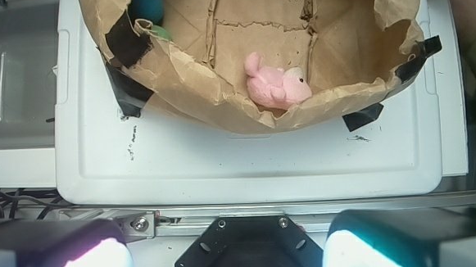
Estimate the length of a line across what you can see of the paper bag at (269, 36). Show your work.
Physical span ≈ 22.7 cm
Opposite edges: (92, 36), (423, 36)
Span in pixels = 423 - 92 = 331 px
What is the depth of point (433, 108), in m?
0.278
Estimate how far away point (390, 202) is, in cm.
27.4
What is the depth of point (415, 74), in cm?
16.5
